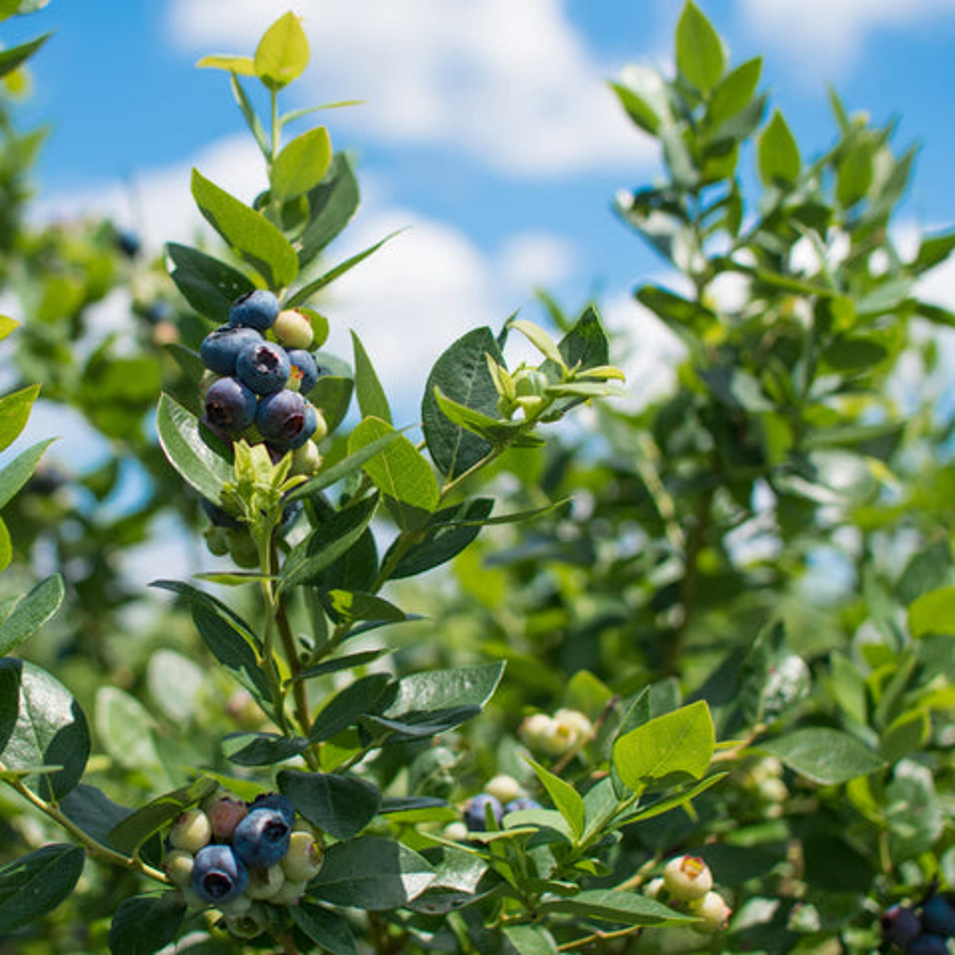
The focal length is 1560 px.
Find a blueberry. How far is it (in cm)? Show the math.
Location: (225, 347)
Endpoints: (203, 363), (253, 329)
Apparent size = sqrt((253 - 203)^2 + (363 - 329)^2) = 60 px
Actual size ≈ 1.6 cm
Depth = focal length * actual size / apparent size = 1560 * 1.6 / 60 = 41.6 cm
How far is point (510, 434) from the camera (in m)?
0.431
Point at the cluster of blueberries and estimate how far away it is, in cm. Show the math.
Location: (261, 373)
Endpoints: (253, 291), (269, 448)
Apparent size = sqrt((269 - 253)^2 + (448 - 291)^2) = 158 px
Actual size ≈ 4.3 cm
Depth = focal length * actual size / apparent size = 1560 * 4.3 / 158 = 42.5 cm
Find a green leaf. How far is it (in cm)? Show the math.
Location: (617, 908)
Endpoints: (544, 902), (697, 920)
Apparent size = sqrt((697 - 544)^2 + (920 - 902)^2) = 154 px
Actual size ≈ 4.2 cm
Depth = focal length * actual size / apparent size = 1560 * 4.2 / 154 = 42.5 cm
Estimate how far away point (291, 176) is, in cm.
47.2
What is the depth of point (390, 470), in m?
0.428
